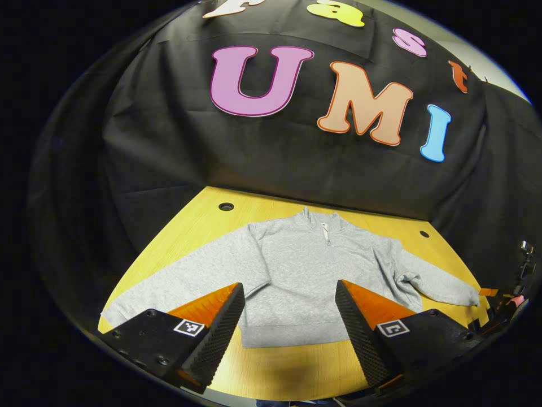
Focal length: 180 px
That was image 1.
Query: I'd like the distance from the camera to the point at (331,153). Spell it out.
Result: fifty-five centimetres
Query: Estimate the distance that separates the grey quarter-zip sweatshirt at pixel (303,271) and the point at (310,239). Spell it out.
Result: twelve centimetres
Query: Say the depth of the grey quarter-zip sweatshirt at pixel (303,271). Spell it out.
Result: thirty-seven centimetres
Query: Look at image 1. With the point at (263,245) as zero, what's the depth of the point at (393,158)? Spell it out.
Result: seven centimetres
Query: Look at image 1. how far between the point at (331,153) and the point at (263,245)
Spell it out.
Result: thirty-nine centimetres
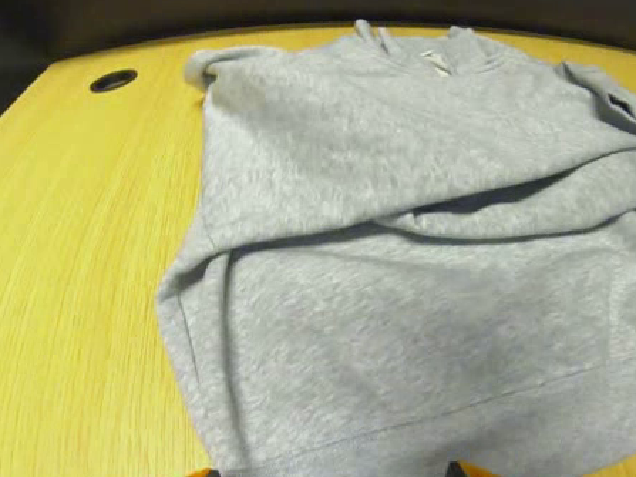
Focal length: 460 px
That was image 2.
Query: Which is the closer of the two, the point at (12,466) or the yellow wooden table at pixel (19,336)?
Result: the point at (12,466)
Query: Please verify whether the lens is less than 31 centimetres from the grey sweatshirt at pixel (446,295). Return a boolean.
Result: true
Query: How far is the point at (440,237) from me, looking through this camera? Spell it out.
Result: twenty-three centimetres
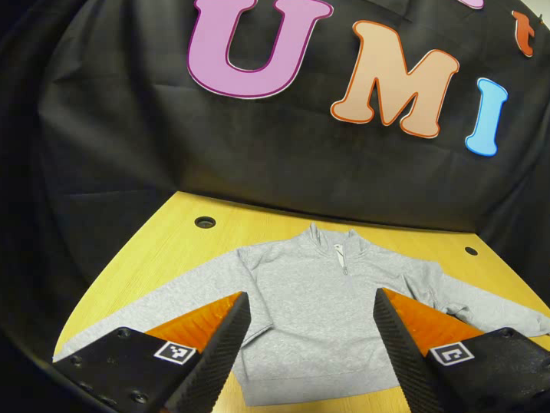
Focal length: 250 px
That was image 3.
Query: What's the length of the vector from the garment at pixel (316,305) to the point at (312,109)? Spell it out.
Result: forty-seven centimetres
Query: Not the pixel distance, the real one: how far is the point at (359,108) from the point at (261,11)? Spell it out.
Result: thirty-six centimetres
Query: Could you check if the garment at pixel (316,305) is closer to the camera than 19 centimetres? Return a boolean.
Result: false
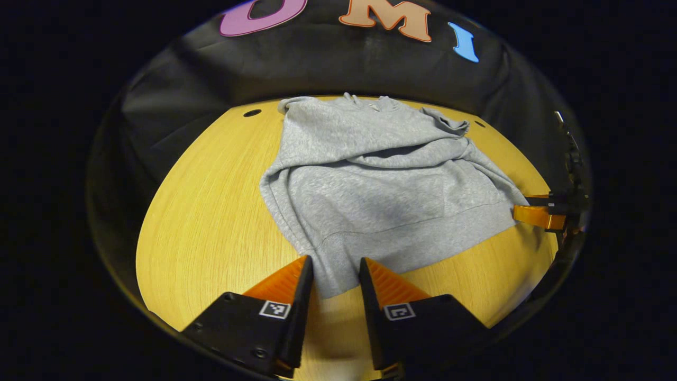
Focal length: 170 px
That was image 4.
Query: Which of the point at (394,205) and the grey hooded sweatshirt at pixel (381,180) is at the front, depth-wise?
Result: the point at (394,205)
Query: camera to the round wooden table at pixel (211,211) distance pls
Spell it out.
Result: seventeen centimetres
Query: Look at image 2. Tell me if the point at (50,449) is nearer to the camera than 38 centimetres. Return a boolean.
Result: true
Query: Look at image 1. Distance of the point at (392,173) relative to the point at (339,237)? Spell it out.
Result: thirty-four centimetres
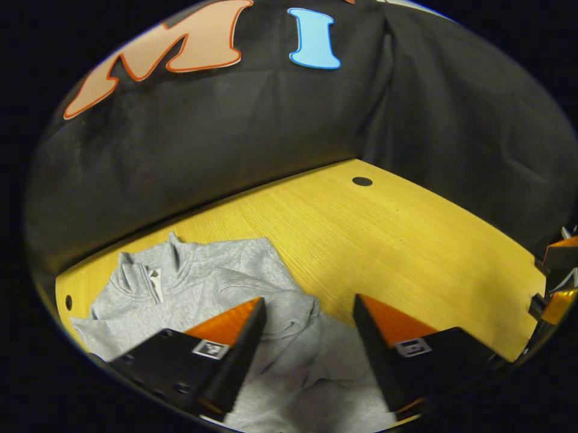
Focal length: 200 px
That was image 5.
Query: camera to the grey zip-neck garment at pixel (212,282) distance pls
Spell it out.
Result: twenty centimetres
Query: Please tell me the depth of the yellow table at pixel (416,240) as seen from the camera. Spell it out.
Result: twenty-five centimetres
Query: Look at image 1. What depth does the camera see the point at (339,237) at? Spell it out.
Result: forty-eight centimetres
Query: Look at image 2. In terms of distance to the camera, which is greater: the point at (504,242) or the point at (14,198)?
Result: the point at (14,198)
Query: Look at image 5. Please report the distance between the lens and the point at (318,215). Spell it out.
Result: thirty-one centimetres
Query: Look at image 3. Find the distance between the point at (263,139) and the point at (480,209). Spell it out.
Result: seventy-three centimetres
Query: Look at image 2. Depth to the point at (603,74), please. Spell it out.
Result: thirty centimetres
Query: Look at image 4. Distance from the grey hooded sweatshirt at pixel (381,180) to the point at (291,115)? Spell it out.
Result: twenty centimetres
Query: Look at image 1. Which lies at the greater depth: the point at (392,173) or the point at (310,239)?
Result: the point at (392,173)
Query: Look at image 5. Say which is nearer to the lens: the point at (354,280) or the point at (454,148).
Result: the point at (354,280)
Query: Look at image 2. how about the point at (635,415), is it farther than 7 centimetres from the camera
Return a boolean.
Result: true
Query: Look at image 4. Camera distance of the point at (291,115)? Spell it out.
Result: twenty-six centimetres
